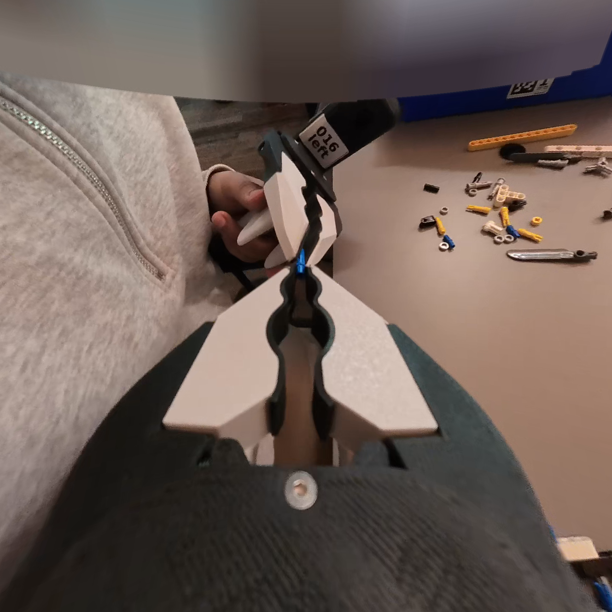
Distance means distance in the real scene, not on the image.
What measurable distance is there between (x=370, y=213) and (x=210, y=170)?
6.87 inches

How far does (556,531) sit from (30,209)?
1.041 feet

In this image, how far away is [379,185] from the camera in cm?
33.1

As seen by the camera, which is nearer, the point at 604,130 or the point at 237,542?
the point at 237,542

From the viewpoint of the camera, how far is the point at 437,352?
244 mm

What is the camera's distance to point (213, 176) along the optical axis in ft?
0.843

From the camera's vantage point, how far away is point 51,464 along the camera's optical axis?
0.091 m

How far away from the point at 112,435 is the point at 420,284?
0.262m

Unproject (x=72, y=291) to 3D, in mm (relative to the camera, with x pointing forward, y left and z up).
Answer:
(104, 86, 6)

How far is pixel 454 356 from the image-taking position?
23.9cm

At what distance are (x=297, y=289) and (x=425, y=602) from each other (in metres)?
0.254

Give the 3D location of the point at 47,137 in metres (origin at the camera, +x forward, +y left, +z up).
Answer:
(0.101, 0.096, 0.063)

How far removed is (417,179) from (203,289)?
0.875 ft

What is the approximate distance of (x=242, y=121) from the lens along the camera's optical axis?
1657mm

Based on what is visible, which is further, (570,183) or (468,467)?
(570,183)

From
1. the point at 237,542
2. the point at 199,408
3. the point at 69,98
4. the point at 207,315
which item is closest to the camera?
the point at 237,542

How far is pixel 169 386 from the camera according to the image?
7.3cm

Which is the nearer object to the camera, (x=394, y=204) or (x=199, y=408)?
(x=199, y=408)

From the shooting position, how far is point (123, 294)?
5.05 inches

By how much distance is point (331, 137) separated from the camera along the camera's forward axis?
244 mm

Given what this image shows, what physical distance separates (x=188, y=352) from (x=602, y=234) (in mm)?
354

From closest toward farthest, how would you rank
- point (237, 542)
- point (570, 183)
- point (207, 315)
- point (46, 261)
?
1. point (237, 542)
2. point (46, 261)
3. point (207, 315)
4. point (570, 183)

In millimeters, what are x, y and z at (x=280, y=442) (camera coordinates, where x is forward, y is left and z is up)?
(255, 23, -119)
